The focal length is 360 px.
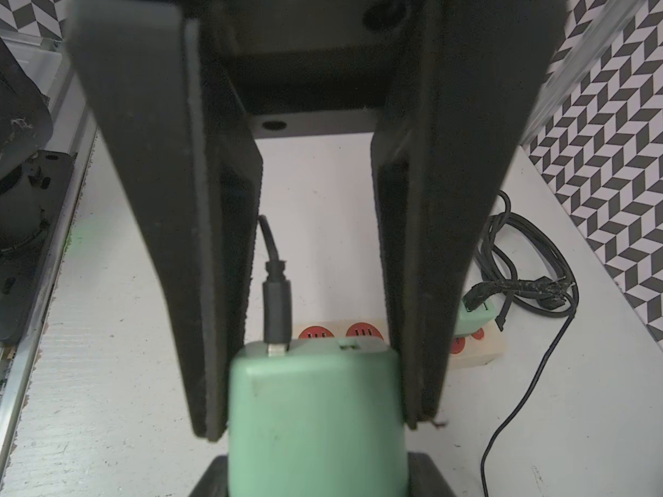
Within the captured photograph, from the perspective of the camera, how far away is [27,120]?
0.212 meters

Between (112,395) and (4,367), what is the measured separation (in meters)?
0.082

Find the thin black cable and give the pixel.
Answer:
(277,303)

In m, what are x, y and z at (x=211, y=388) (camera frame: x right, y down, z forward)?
(-0.025, 0.028, 0.073)

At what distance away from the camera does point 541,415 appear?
1.290ft

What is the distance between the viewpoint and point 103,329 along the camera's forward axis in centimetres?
27.4

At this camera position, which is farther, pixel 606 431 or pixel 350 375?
pixel 606 431

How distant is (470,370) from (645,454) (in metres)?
0.202

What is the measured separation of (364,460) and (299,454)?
13 millimetres

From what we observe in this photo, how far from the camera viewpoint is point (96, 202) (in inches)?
13.25

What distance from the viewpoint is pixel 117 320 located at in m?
0.282

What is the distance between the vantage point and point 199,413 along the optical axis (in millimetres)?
74

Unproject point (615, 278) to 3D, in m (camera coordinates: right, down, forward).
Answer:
(0.413, 0.043, 0.589)

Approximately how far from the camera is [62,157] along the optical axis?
0.342 meters

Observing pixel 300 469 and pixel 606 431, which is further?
pixel 606 431

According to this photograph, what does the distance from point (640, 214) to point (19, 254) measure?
29.71 inches

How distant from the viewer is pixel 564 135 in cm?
68.9

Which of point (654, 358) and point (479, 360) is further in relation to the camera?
point (654, 358)
